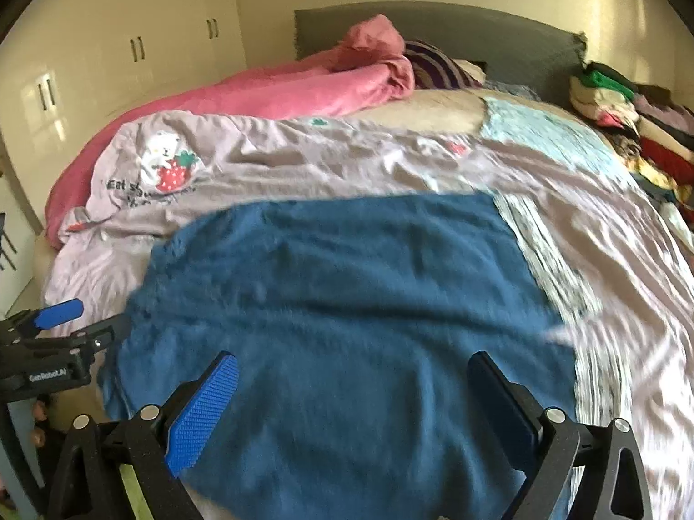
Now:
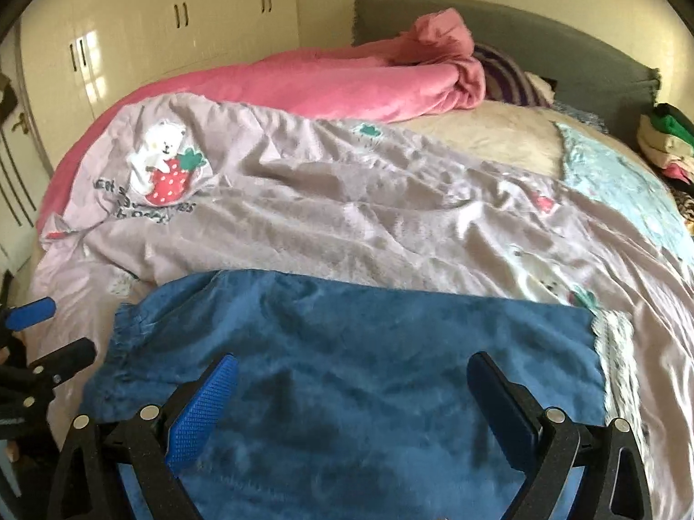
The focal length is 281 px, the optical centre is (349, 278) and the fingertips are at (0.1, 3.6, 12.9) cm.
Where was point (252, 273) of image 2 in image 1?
[253, 203]
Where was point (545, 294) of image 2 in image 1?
[454, 191]
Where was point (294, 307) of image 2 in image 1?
[284, 214]
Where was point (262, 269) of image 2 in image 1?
[259, 201]
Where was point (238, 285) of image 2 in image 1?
[246, 209]
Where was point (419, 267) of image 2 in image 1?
[360, 187]
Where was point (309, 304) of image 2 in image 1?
[293, 211]
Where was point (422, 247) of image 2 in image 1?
[361, 179]
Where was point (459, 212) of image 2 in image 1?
[385, 157]
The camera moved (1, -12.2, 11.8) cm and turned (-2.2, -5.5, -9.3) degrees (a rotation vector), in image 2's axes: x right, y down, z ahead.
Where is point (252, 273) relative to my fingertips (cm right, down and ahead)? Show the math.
Same point in image 1: (253, 203)
Lens distortion: too large to triangulate
Depth ≈ 22.6 cm
Right of the camera ≈ -8.2 cm
Down from the camera ≈ -0.5 cm
From the fingertips = (right, down, depth) - fingertips = (-8.2, -0.5, 22.6) - (0.1, 3.6, 12.9) = (-8.3, -4.1, 9.7) cm
Between the fingers? no
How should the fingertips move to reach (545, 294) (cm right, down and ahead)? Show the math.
Same point in image 1: (454, 191)
Lens distortion: too large to triangulate
Depth ≈ 22.1 cm
Right of the camera ≈ 18.9 cm
Down from the camera ≈ 1.5 cm
From the fingertips = (right, down, depth) - fingertips = (18.9, 1.5, 22.1) - (0.1, 3.6, 12.9) = (18.8, -2.1, 9.2) cm
Between the fingers? no
